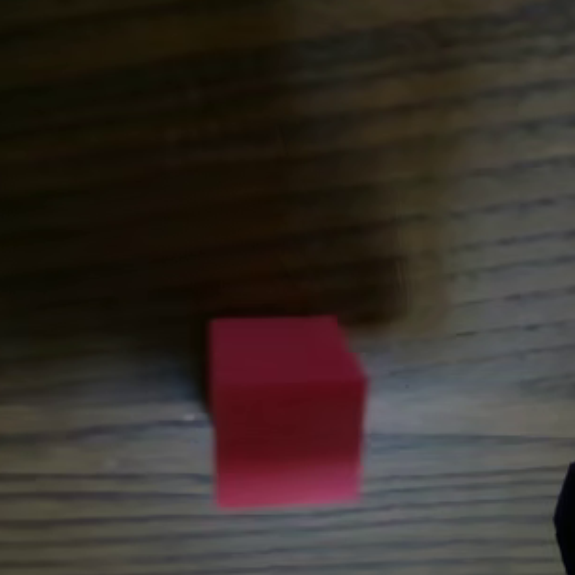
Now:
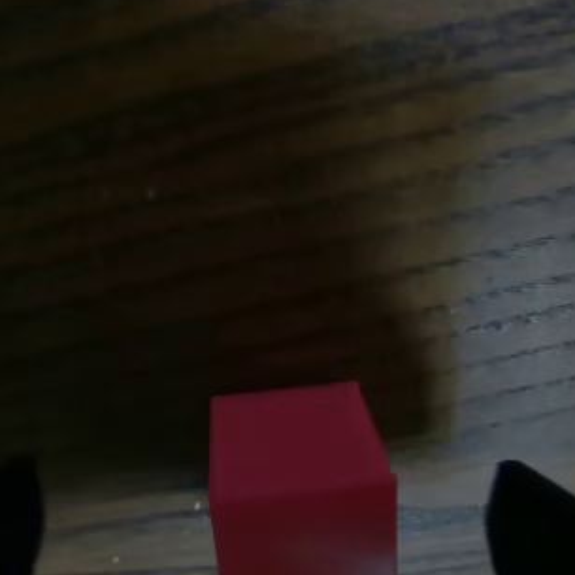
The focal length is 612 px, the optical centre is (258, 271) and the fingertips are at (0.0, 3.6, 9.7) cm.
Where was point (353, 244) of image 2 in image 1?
[339, 193]
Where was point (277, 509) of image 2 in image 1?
[269, 394]
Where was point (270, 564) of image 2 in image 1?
[259, 441]
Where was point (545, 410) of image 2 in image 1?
[488, 353]
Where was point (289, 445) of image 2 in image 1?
[278, 352]
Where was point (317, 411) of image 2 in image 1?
[301, 331]
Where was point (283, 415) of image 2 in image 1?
[272, 332]
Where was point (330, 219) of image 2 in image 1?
[324, 170]
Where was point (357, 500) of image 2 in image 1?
[333, 396]
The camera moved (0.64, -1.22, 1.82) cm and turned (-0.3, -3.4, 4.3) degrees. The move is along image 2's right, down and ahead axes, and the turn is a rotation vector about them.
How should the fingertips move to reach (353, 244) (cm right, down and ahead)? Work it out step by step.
In image 1: (339, 193)
Lens distortion: small
Without the rotation = (339, 193) rotated by (0.3, 3.4, -4.3) degrees = (370, 182)
Shift in y = 182 - 244 = -62 px
Pixels from centre = 182 - 271 = -89 px
Depth = (focal length * move down - pixels from centre * move ahead) / shift = (612 * (-1.22) - (-89) * 1.82) / (-62) = (-746.64 - (-161.98)) / (-62) = -584.66 / (-62) = 9.4 cm
Right of the camera = (x - centre x) * depth / focal length = (353 - 258) * 9.4 / 612 = 1.5 cm
Down from the camera = (y - centre y) * depth / focal length = (244 - 271) * 9.4 / 612 = -0.4 cm
From the fingertips = (right, down, depth) - fingertips = (1.5, -0.4, 9.4) - (0.0, 3.6, 9.7) = (1.5, -4.0, -0.3) cm
If I closed now, would that point be between the fingertips? no
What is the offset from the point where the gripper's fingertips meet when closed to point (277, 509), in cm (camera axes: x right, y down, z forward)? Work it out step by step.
In image 1: (269, 394)
Lens distortion: small
Without the rotation = (269, 394) rotated by (0.3, 3.4, -4.3) degrees = (314, 389)
Shift in y = 389 - 509 = -120 px
Pixels from centre = 389 - 271 = 118 px
Depth = (focal length * move down - pixels from centre * move ahead) / shift = (612 * (-1.22) - 118 * 1.82) / (-120) = (-746.64 - 214.76) / (-120) = -961.4 / (-120) = 8.0 cm
Right of the camera = (x - centre x) * depth / focal length = (277 - 258) * 8.0 / 612 = 0.2 cm
Down from the camera = (y - centre y) * depth / focal length = (509 - 271) * 8.0 / 612 = 3.1 cm
From the fingertips = (right, down, depth) - fingertips = (0.2, 3.1, 8.0) - (0.0, 3.6, 9.7) = (0.2, -0.5, -1.7) cm
If I closed now, would that point be between the fingertips? maybe
